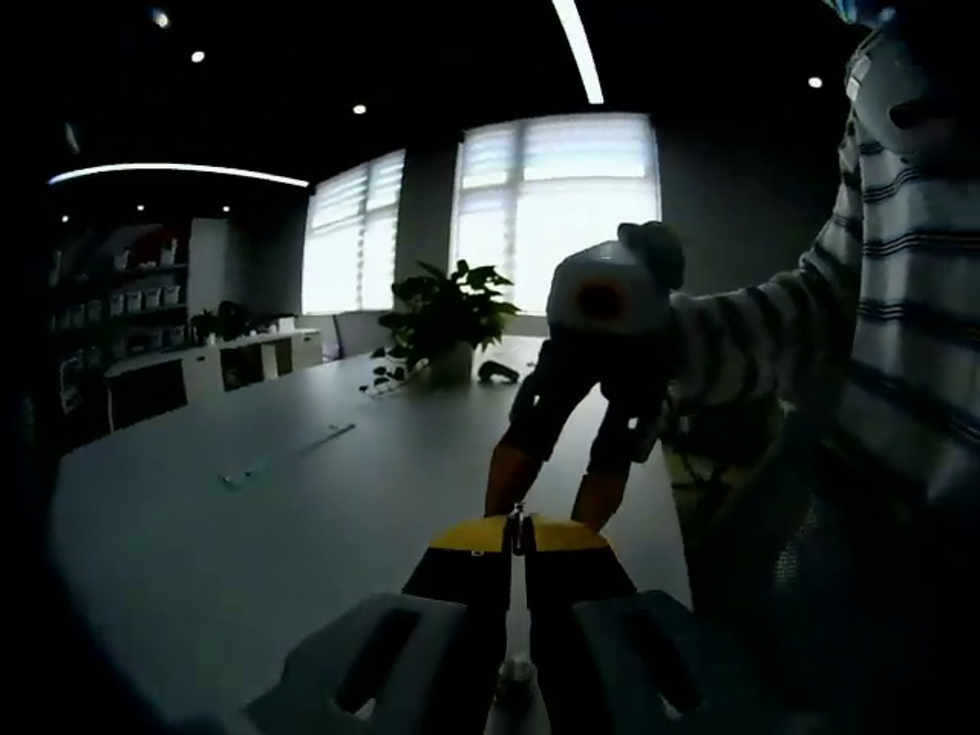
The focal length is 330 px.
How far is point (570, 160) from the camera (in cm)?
227.3
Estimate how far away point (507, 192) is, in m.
2.506
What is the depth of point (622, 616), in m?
0.051
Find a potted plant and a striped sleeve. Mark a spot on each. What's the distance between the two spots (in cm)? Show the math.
Potted plant: at (450, 314), depth ≈ 90.5 cm
Striped sleeve: at (770, 337), depth ≈ 22.6 cm
Offset across the image ≈ 43.6 cm
Depth offset = 90.5 − 22.6 = 67.9 cm
Straight-line distance = √(offset across the image² + depth offset²) = √(43.6² + 67.9²) = 80.7 cm
